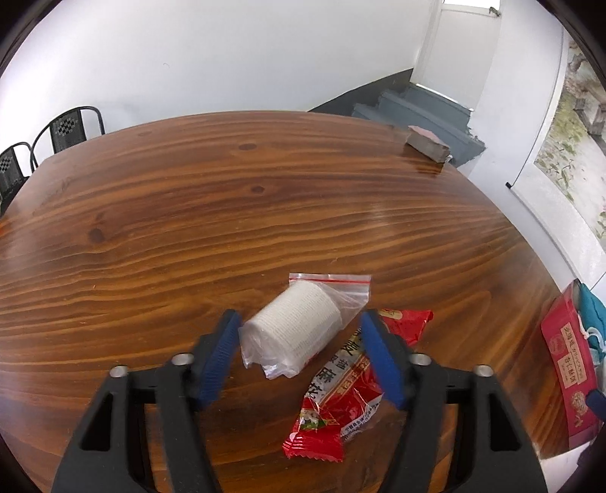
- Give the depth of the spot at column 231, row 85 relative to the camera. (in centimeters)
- Around 121.2 centimeters.
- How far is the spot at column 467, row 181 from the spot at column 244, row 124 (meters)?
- The distance is about 0.484 meters.
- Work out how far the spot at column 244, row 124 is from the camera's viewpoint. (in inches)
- I'd say 14.3 inches.
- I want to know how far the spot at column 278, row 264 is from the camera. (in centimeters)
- The depth is 17.2 centimeters.
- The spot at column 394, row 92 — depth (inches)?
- I'd estimate 59.1 inches.
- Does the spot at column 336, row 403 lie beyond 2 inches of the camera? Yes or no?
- Yes.
